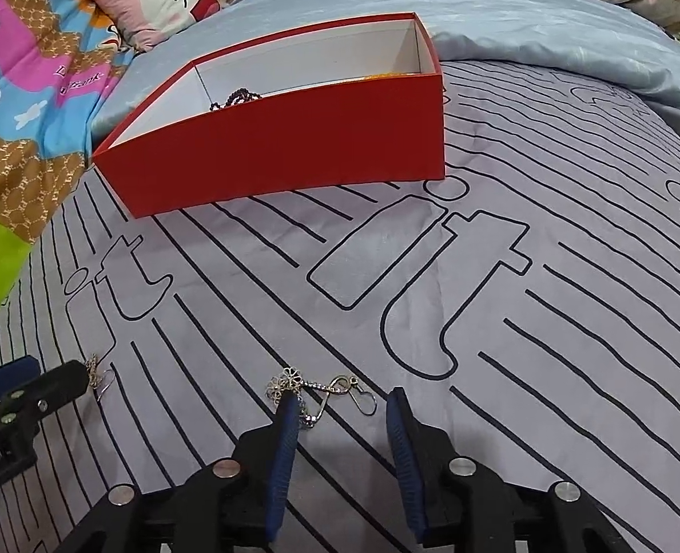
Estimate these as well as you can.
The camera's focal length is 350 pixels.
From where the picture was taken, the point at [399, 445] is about 9.0 centimetres away.
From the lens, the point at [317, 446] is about 12.2 centimetres away.
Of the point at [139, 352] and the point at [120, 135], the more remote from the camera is the point at [120, 135].
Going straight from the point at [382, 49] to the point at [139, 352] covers 31.6 centimetres.
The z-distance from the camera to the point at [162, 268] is 19.8 centimetres.
